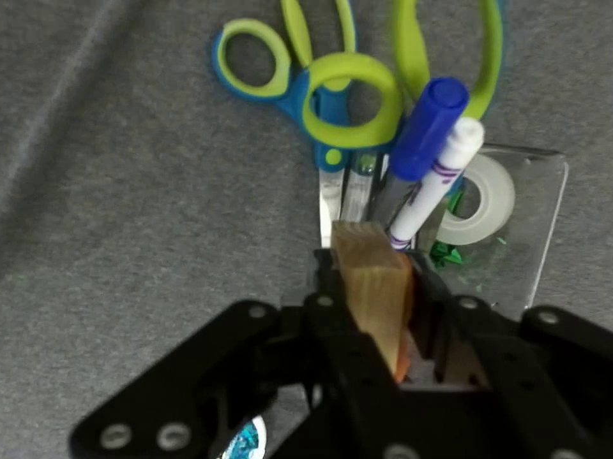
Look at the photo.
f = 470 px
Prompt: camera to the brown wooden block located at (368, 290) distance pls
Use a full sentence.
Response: From where the picture was taken, the brown wooden block located at (368, 290) is about 15.2 cm away.

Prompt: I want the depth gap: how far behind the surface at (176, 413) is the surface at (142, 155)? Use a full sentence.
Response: Measured from the camera, the surface at (142, 155) sits behind the surface at (176, 413) by 19.1 cm.

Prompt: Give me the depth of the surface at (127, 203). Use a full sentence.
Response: The camera is separated from the surface at (127, 203) by 28.1 cm.

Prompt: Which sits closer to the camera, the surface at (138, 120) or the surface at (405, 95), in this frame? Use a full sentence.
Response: The surface at (138, 120) and the surface at (405, 95) differ in depth, and the closer of them is the surface at (405, 95).

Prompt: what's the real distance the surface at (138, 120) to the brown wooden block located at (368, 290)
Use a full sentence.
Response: In the real scene, the surface at (138, 120) and the brown wooden block located at (368, 290) are separated by 18.7 cm, point to point.

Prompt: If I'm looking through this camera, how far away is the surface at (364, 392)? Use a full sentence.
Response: The surface at (364, 392) appears at a camera distance of 8.5 cm.

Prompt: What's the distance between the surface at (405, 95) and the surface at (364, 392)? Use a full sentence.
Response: The distance from the surface at (405, 95) to the surface at (364, 392) is 13.3 cm.

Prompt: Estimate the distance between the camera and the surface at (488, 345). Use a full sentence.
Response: The estimated depth of the surface at (488, 345) from the camera is 10.3 cm.

